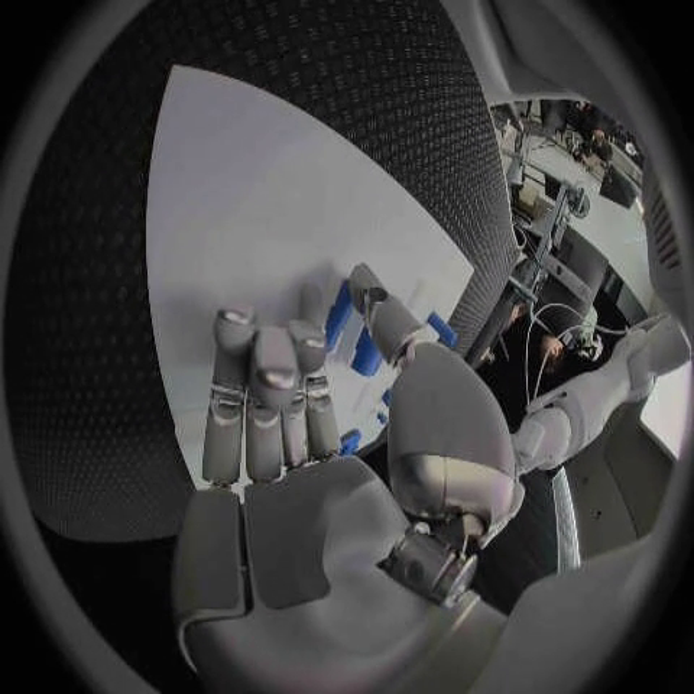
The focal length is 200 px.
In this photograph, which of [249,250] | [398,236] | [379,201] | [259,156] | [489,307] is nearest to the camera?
[259,156]

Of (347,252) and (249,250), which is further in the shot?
(347,252)

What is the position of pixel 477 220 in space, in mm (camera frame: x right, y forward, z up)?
(191, 211, 141)

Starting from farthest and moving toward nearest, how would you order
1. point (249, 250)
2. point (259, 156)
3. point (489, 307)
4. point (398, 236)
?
point (489, 307), point (398, 236), point (249, 250), point (259, 156)

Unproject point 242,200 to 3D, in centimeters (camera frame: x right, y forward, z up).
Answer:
(-5.0, 8.0, 5.9)

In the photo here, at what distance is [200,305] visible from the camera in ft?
0.307

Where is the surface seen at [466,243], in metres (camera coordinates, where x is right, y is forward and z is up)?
(0.174, 0.224, 0.114)

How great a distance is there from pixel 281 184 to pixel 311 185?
0.018m

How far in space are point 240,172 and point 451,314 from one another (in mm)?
350

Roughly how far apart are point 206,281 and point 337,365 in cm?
13.6

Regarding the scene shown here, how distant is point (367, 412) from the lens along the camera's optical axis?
0.317m

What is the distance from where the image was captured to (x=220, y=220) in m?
0.079

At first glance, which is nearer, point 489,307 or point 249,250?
point 249,250

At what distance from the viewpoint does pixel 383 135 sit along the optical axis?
0.321 feet

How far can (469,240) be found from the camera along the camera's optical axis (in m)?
0.224

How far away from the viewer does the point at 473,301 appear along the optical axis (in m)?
0.360

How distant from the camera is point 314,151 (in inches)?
3.31

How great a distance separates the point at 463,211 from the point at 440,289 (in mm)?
87

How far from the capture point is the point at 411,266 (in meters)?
0.177

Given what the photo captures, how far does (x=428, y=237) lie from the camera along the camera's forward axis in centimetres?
16.9

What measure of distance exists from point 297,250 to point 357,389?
0.569 ft

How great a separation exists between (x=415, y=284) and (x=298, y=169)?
0.499 ft
